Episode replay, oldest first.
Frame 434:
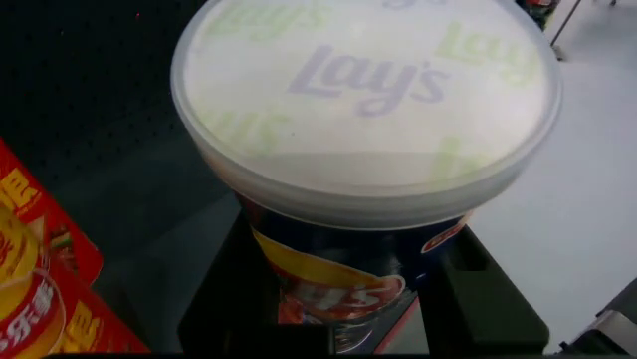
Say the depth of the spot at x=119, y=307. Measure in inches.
approx. 11.3 inches
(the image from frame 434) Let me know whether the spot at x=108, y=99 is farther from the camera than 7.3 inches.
yes
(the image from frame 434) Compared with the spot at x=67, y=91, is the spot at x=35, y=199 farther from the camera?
no
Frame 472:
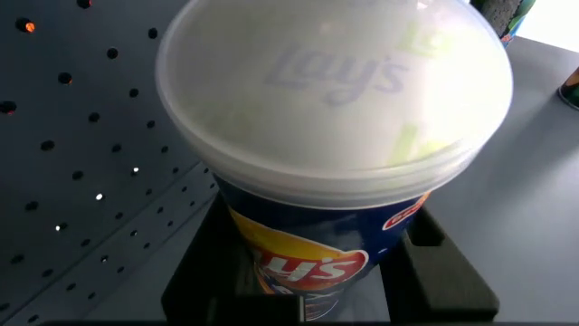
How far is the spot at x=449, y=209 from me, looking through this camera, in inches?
approx. 10.7 inches
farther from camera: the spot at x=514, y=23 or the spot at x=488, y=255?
the spot at x=514, y=23
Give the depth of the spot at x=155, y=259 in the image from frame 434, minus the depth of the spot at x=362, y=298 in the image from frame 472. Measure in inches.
3.9 inches
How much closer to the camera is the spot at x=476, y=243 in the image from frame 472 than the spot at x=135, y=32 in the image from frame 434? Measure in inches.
4.4 inches
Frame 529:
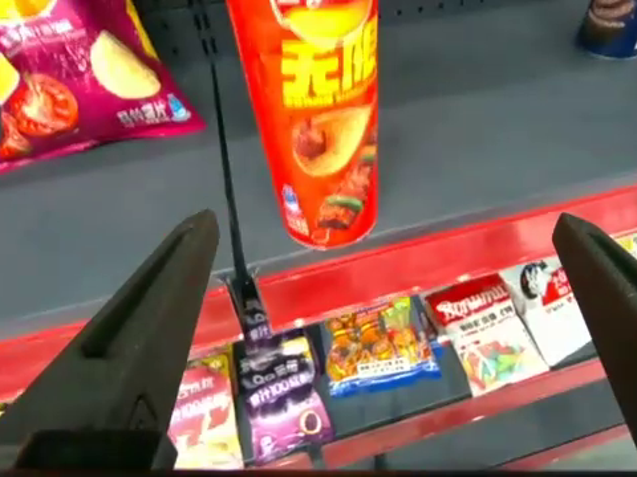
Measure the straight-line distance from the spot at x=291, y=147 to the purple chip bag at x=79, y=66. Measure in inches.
approx. 8.1 inches
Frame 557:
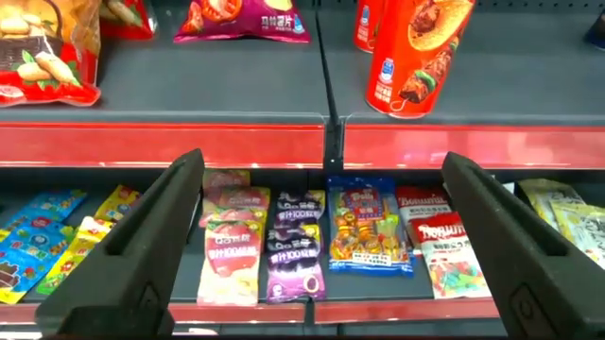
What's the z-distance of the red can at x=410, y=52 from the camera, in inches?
approx. 9.3 inches
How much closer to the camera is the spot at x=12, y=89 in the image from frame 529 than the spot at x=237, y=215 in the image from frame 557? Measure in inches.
11.7 inches
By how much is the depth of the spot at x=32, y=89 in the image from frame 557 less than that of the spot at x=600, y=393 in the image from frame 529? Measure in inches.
27.1 inches
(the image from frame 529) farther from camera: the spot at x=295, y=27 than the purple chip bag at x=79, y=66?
no
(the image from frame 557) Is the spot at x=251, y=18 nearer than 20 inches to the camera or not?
yes
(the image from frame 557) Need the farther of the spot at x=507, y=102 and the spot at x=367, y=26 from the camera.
the spot at x=367, y=26
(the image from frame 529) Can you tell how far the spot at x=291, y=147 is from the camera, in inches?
approx. 8.8 inches
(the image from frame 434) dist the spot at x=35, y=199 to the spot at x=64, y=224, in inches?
approx. 1.6 inches
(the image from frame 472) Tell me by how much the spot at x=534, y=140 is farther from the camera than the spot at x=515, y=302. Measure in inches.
approx. 4.2 inches
